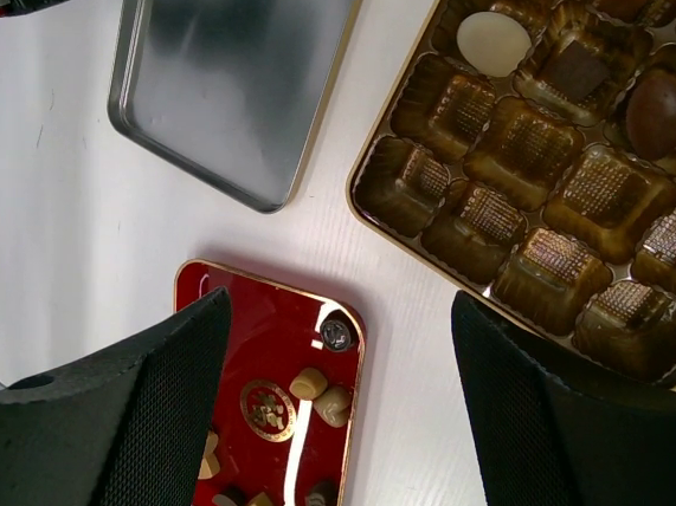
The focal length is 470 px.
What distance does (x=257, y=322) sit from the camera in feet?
1.193

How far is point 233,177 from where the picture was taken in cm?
34.5

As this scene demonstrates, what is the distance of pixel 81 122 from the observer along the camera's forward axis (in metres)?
0.410

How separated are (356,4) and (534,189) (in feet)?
0.502

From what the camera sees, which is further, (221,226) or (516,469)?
(221,226)

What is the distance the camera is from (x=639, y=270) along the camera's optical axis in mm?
199

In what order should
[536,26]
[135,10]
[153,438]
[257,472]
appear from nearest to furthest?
[153,438], [536,26], [135,10], [257,472]

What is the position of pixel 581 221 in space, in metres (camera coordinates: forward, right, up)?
(0.221, 0.118, 0.015)

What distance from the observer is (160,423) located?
95 millimetres

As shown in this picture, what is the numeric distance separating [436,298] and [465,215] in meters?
0.065

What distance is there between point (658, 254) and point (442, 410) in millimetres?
163

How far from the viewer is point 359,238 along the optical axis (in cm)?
31.0

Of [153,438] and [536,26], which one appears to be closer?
[153,438]

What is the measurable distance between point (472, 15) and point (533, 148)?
0.228 ft

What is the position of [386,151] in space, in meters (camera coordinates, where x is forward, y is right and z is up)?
(0.243, 0.026, 0.053)

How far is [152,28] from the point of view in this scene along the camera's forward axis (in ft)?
1.148

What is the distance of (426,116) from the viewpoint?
24.0 cm

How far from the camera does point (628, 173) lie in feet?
0.692

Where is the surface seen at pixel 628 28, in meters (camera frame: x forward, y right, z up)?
(0.180, 0.116, 0.090)

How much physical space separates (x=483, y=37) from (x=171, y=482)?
0.695ft

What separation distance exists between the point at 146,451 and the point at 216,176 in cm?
28.5

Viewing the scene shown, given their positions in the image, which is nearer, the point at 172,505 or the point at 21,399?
the point at 21,399

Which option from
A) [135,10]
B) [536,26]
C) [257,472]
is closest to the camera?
[536,26]
